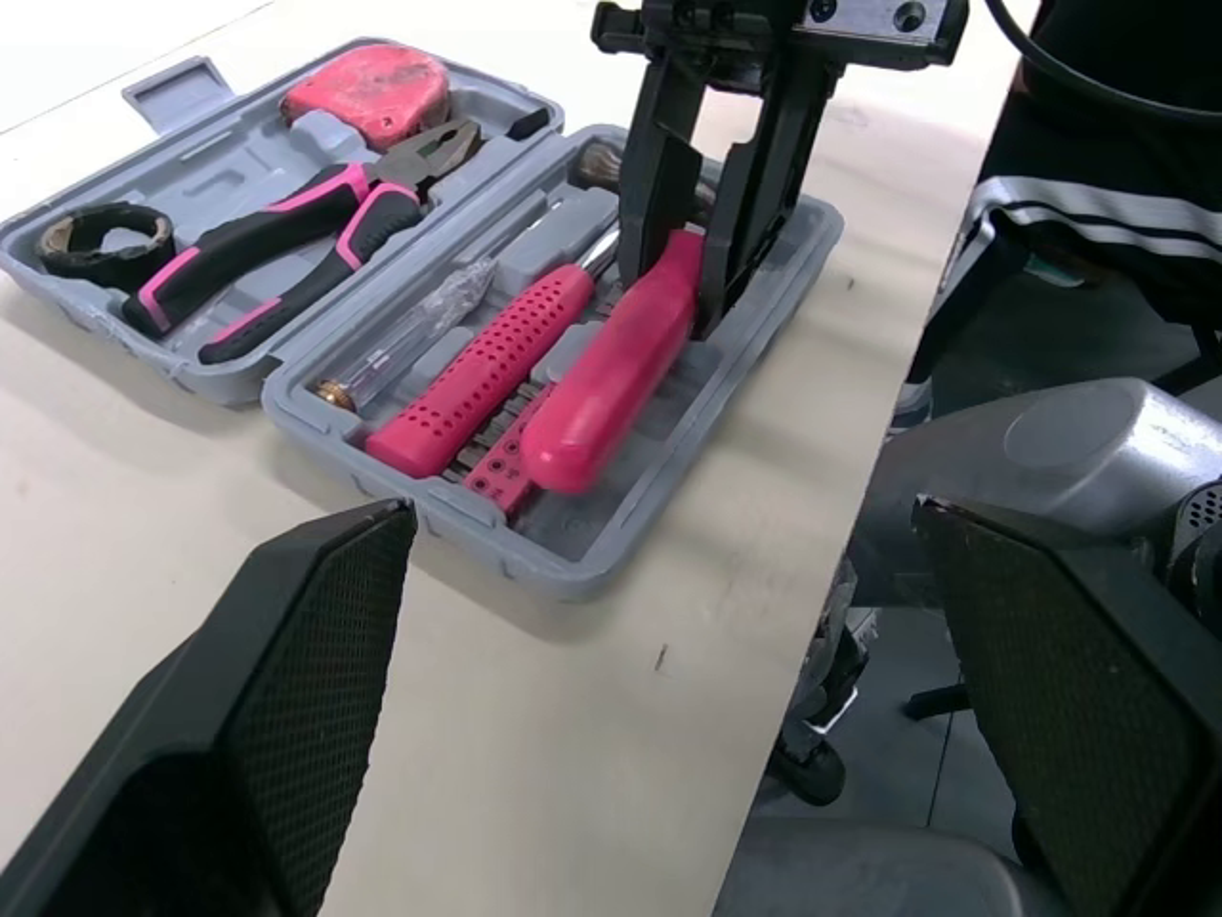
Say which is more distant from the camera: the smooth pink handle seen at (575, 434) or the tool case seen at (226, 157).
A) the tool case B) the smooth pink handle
A)

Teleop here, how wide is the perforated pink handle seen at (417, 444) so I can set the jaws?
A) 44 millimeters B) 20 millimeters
B)

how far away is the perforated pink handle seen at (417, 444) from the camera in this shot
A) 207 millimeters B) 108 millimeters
A)

